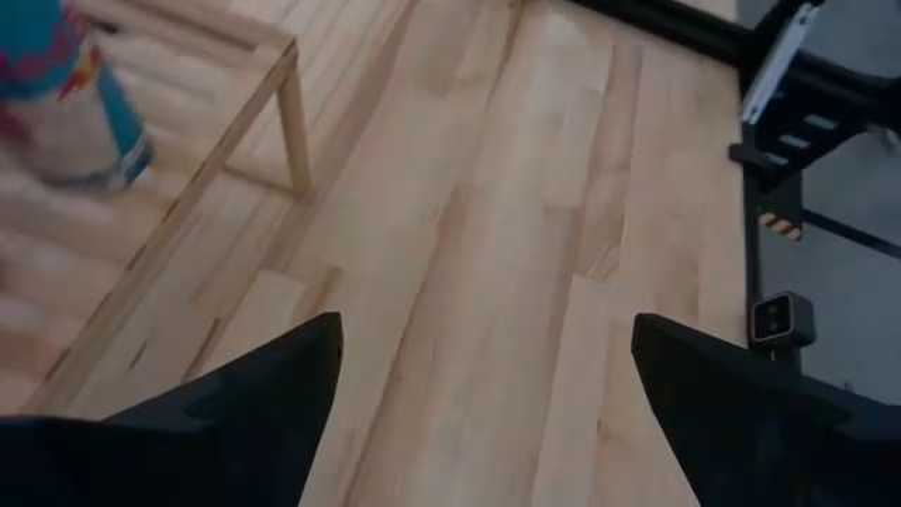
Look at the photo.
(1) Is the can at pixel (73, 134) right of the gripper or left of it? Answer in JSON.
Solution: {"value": "left"}
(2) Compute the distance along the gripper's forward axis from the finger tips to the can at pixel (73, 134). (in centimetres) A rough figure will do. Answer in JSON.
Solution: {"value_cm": 9}
